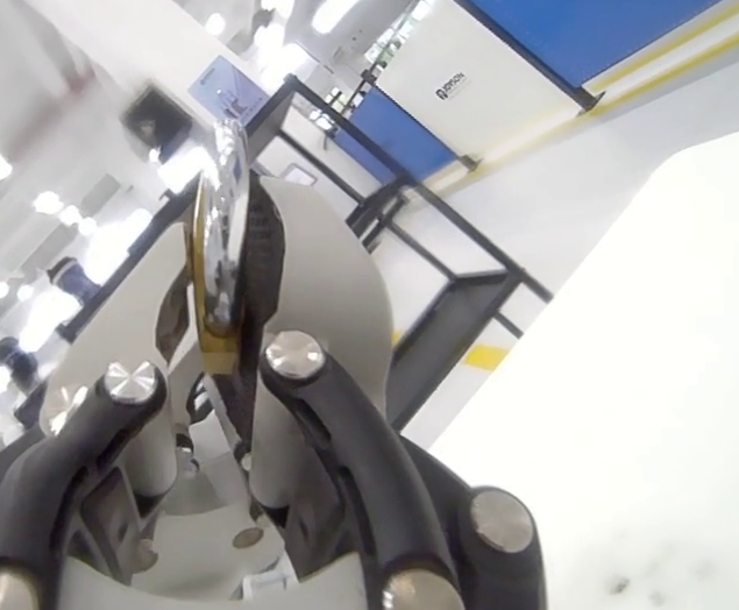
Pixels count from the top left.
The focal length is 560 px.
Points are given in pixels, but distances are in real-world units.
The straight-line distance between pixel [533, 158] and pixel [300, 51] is 3775 millimeters.
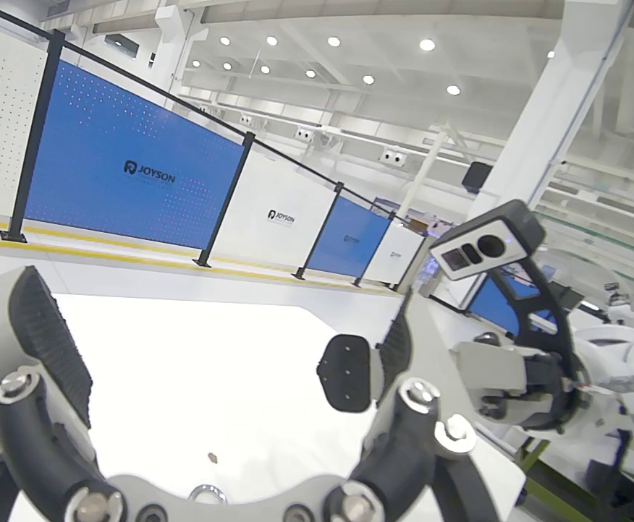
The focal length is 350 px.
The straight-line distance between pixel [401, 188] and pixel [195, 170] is 5117 millimeters.
